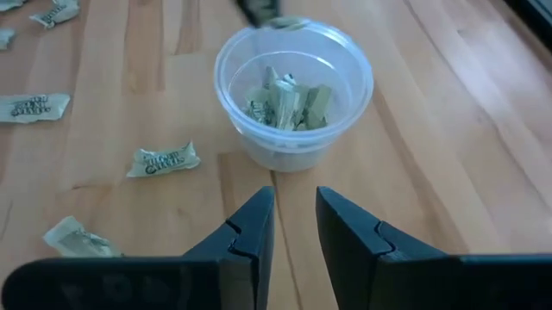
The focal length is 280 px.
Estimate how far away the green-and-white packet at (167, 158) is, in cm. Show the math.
Actual size ≈ 5.3 cm
Edge pixels: (132, 164), (196, 155)
Size in the image = sqrt((196 - 132)^2 + (164 - 155)^2) = 65 px
Distance from the camera = focal length * actual size / size in the image = 280 * 5.3 / 65 = 22.8 cm
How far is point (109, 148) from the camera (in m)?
0.247
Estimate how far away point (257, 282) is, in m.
0.067
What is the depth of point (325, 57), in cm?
22.2
